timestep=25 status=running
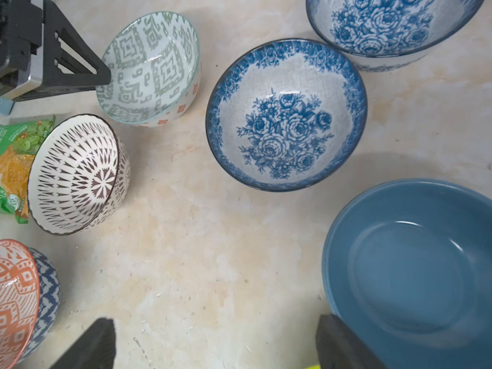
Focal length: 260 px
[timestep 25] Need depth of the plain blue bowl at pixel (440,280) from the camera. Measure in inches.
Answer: About 7.1 inches.
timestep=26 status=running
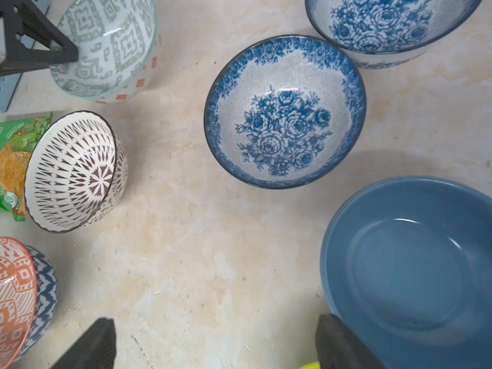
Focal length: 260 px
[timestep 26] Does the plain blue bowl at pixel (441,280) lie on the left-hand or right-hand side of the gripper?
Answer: I'm going with right.
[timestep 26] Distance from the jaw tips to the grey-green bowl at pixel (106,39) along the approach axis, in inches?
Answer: 9.9 inches.
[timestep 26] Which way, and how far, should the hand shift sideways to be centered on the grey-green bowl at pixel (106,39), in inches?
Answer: Should be 4.7 inches to the left.
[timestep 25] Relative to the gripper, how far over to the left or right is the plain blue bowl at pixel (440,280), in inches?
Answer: My estimate is 6.2 inches to the right.
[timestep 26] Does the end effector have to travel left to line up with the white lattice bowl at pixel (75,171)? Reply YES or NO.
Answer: YES
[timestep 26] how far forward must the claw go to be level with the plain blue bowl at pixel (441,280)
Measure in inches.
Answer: About 2.7 inches along the axis.
